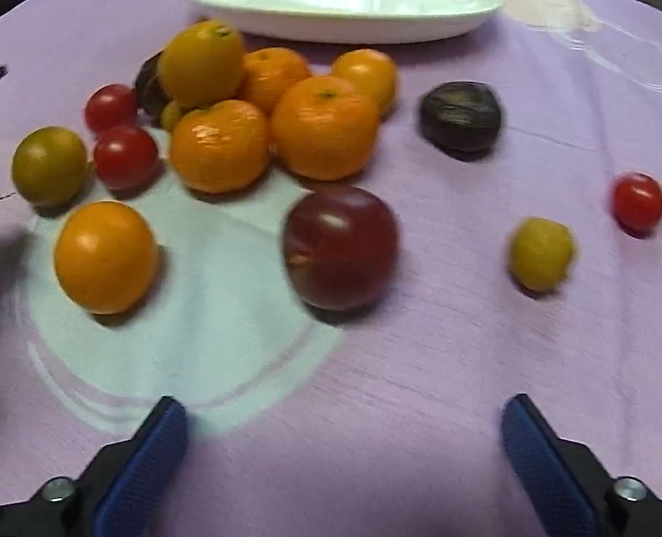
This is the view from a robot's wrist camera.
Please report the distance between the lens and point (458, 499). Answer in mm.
108 millimeters
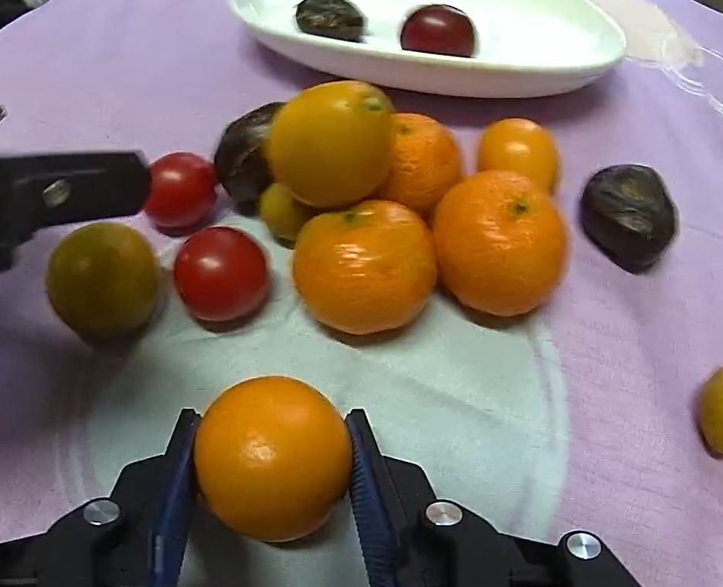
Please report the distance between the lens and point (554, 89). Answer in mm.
209 millimeters
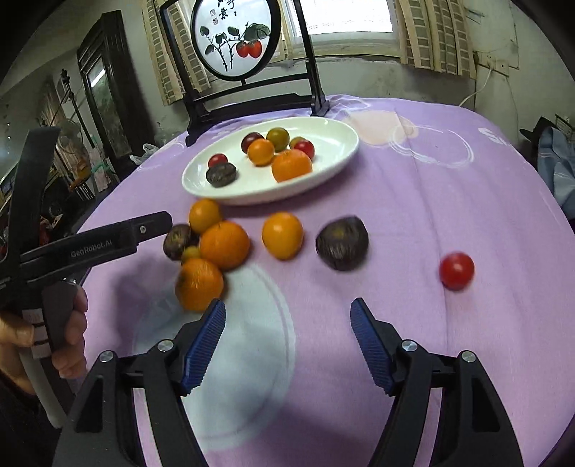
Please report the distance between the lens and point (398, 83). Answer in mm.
729 millimeters
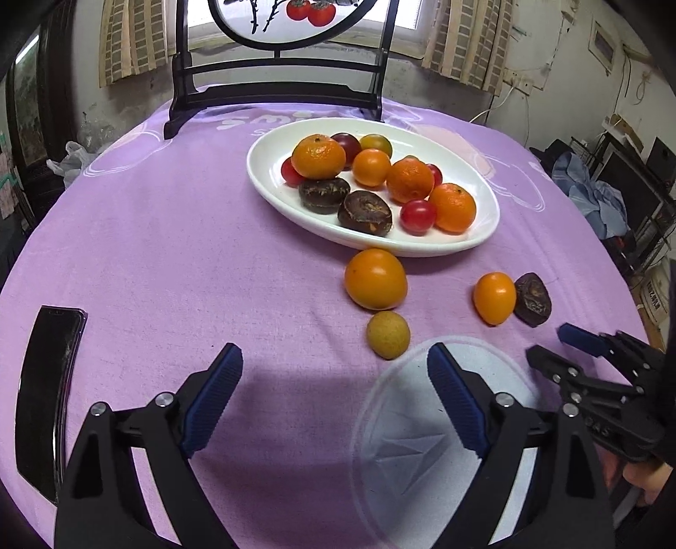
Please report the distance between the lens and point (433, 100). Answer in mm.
860 millimeters
